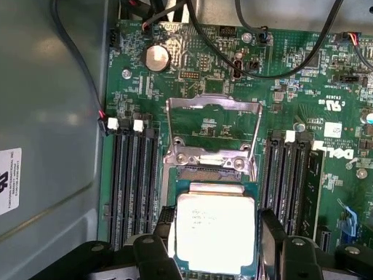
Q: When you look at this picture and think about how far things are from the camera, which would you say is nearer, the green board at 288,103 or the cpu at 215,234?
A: I'd say the cpu.
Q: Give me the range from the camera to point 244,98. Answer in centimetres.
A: Point 244,98 sits about 22.7 cm away.
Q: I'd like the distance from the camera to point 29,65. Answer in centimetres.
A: It's 14.2 cm away.
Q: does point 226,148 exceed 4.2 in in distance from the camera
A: Yes.
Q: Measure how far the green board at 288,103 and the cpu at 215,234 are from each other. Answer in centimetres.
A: Roughly 13.0 cm in a straight line.
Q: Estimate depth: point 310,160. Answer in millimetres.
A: Approximately 216 mm.
